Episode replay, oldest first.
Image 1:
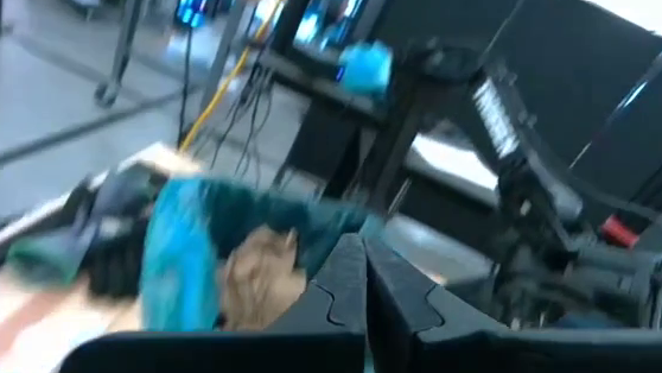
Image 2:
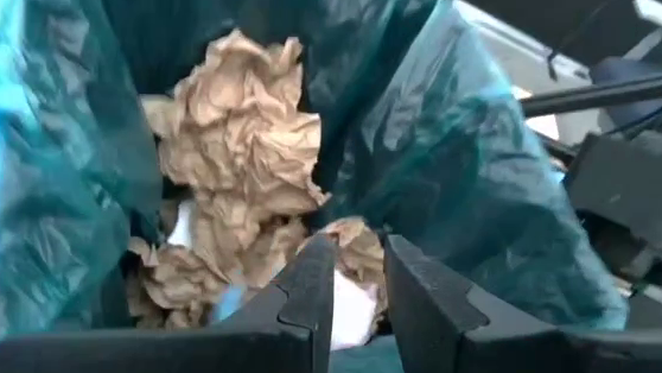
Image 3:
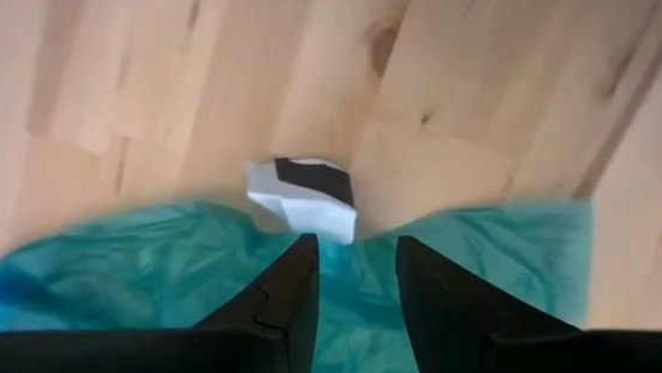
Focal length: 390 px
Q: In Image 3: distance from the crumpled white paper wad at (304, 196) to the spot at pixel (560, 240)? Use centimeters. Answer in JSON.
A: {"estimate_cm": 14.7}
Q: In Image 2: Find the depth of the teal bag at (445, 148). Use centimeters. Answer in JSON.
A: {"estimate_cm": 18.5}
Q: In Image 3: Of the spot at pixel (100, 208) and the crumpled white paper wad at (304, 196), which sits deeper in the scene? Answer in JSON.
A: {"estimate": "spot at pixel (100, 208)"}
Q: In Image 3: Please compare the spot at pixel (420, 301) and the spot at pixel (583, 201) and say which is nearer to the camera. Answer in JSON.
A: {"estimate": "spot at pixel (420, 301)"}
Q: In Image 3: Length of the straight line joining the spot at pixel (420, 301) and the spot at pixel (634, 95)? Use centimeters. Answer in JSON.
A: {"estimate_cm": 18.6}
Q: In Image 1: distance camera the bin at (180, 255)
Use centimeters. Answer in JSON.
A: {"estimate_cm": 25.7}
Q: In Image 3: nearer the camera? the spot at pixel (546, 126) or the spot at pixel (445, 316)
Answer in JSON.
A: {"estimate": "spot at pixel (445, 316)"}
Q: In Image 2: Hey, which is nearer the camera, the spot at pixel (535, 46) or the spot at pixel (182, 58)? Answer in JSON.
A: {"estimate": "spot at pixel (182, 58)"}
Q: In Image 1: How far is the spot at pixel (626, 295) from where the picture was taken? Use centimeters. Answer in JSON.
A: {"estimate_cm": 33.6}
